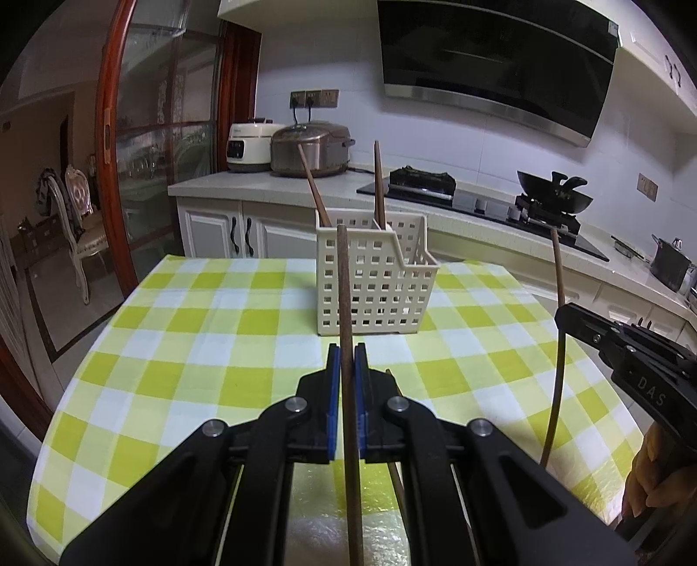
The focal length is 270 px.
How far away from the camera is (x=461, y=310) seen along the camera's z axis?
0.43 meters

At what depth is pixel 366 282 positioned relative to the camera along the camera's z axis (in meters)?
0.31

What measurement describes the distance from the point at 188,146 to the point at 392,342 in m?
1.34

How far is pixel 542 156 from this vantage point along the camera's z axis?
84.2cm

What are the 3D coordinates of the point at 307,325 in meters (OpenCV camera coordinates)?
(-0.055, 0.053, 0.366)

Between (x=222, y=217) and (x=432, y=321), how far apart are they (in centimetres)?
78.7

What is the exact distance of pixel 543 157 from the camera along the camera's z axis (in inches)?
33.19

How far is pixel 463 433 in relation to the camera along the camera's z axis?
6.7 cm

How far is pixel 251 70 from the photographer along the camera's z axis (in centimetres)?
102.9

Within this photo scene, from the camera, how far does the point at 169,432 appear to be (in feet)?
0.64

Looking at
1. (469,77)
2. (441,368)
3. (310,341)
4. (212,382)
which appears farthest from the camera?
(469,77)

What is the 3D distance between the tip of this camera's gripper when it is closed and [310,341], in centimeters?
21.6

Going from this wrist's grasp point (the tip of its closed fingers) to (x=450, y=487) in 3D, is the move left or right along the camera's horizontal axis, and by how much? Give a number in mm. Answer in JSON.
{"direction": "right", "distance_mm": 24}

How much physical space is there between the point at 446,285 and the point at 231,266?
16.62 inches

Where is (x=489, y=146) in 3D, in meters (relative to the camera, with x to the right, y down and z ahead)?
(0.608, -0.604, 0.923)

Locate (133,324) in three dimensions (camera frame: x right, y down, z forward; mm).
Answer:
(-333, 58, 316)

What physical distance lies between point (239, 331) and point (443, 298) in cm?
33.9

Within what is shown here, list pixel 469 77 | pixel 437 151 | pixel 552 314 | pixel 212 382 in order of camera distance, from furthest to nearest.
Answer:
1. pixel 437 151
2. pixel 469 77
3. pixel 552 314
4. pixel 212 382

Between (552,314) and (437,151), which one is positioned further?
(437,151)

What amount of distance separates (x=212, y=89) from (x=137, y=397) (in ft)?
4.86

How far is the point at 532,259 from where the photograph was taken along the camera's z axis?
1.827ft

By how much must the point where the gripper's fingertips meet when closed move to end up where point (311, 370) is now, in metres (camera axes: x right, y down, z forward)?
(-0.042, 0.061, 0.166)

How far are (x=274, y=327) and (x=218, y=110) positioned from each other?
1353mm

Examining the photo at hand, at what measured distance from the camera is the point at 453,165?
1024 mm

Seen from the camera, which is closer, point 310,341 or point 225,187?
point 310,341

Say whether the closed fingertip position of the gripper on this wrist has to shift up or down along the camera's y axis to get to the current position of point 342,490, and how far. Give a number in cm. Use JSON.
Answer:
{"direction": "down", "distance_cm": 13.7}
